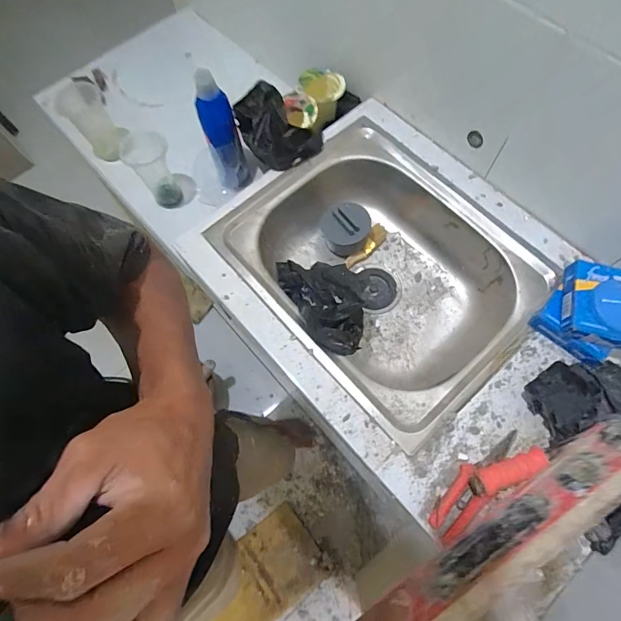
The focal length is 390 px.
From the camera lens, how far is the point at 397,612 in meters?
0.357

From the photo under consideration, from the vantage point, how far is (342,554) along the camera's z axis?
123.9 centimetres

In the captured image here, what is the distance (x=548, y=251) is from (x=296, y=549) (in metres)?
1.149

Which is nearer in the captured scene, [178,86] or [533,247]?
[533,247]

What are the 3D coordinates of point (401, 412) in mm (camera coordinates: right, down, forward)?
(135, 151, 576)

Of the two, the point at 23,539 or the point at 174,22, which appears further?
the point at 174,22

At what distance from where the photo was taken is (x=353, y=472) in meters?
1.312

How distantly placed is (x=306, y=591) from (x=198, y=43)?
1609 millimetres

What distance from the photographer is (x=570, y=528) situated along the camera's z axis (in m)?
0.331

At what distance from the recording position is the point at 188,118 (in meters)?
0.976

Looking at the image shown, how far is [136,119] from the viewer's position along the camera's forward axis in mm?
1027

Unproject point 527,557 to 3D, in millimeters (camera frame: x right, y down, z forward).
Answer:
(188, 215, 337)

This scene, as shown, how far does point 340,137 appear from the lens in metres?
0.754

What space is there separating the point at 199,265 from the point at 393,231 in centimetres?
40.9

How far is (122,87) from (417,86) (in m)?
0.790

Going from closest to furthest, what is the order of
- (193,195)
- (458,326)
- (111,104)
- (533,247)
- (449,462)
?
(449,462)
(533,247)
(458,326)
(193,195)
(111,104)

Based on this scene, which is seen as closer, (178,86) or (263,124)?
(263,124)

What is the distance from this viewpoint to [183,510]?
0.581 ft

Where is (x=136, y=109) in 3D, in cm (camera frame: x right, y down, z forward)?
(-46.0, -53.1, 102.4)

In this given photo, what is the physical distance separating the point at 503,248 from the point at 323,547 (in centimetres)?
109.4

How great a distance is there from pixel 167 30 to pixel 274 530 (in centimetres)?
150.8

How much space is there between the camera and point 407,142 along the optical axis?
76.5 cm

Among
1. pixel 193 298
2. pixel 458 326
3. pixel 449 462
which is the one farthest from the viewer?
pixel 193 298
